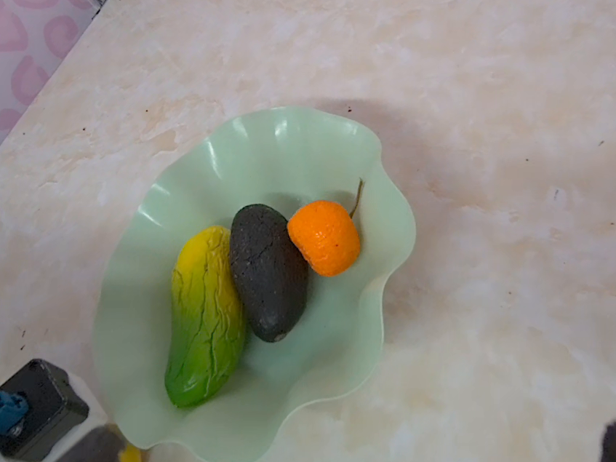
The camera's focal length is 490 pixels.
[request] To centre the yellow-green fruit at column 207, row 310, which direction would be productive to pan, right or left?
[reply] left
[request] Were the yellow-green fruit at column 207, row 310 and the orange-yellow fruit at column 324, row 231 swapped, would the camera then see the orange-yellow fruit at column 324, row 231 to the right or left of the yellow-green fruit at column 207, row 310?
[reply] left
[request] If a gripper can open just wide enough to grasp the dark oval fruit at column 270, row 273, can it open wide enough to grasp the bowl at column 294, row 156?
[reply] no
